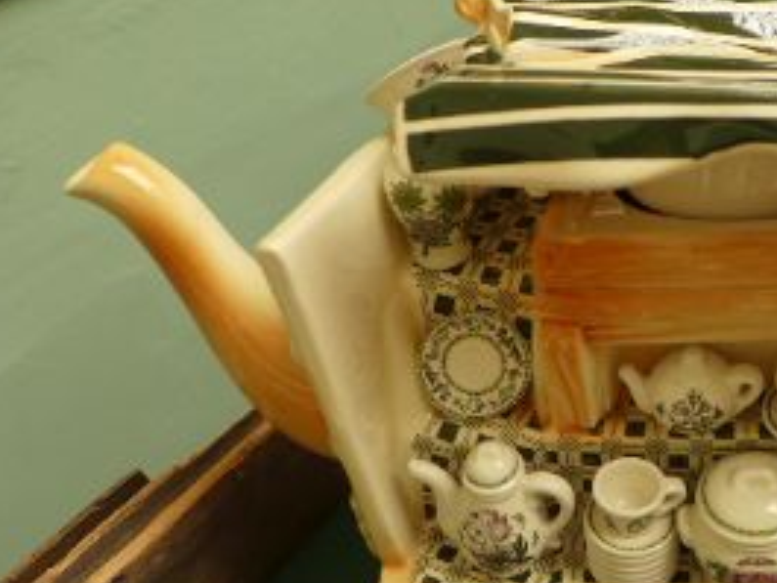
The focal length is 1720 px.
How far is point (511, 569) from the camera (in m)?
0.378
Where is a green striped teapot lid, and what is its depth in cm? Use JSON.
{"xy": [757, 80], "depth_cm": 31.0}
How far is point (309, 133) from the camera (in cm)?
46.6
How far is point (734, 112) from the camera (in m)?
0.300
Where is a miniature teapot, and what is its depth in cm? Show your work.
Position in the image: (499, 508)
Edge pixels: (411, 470), (561, 534)
Size in pixels = √((561 − 411)² + (534 − 470)²) = 163 px
Physical size ≈ 3.5 cm
Distance = focal length × physical size / size in pixels = 1720 × 3.5 / 163 = 36.9 cm
